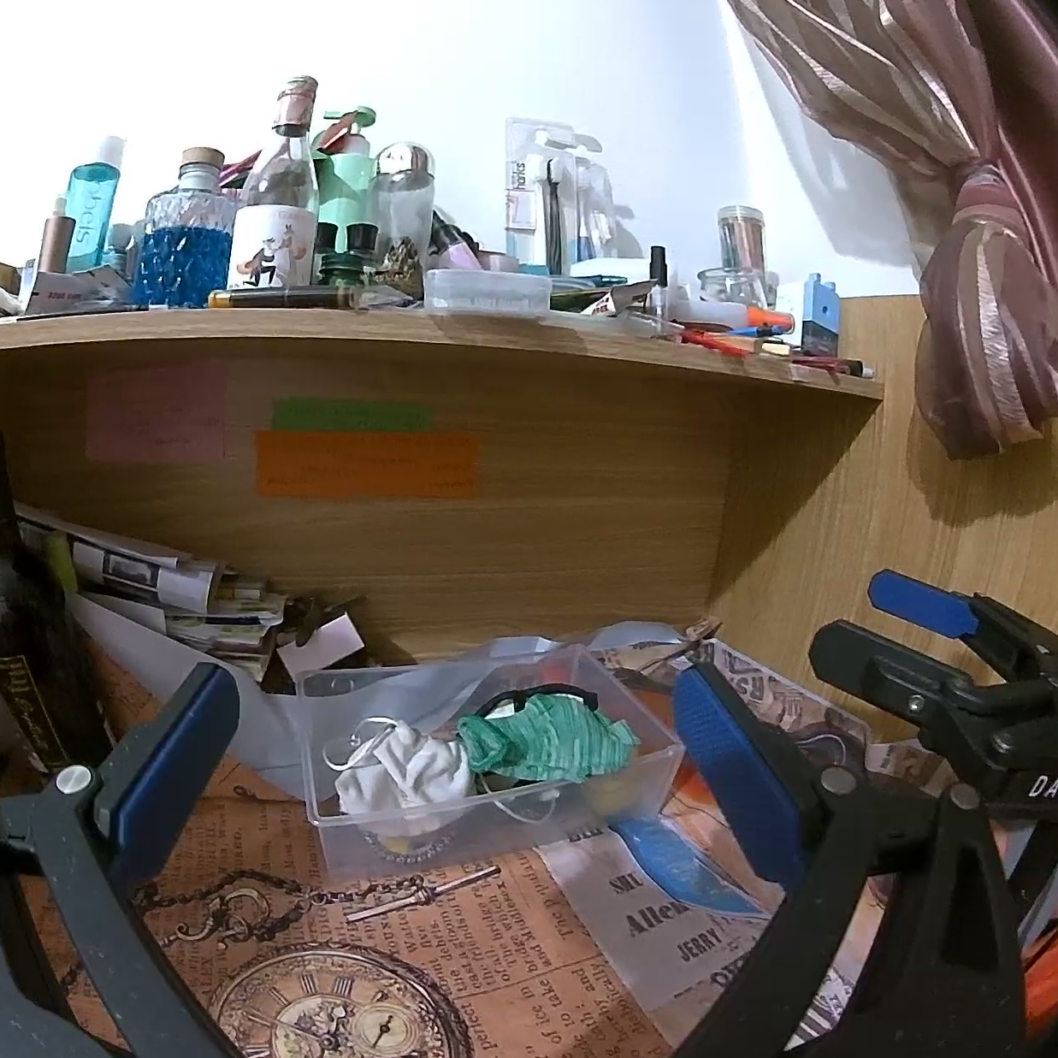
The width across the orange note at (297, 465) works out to 6.0 centimeters.
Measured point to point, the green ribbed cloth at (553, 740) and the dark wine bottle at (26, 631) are 33.7 centimeters apart.
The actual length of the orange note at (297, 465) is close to 20.7 centimeters.
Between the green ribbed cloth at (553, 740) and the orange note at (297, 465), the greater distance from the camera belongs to the orange note.
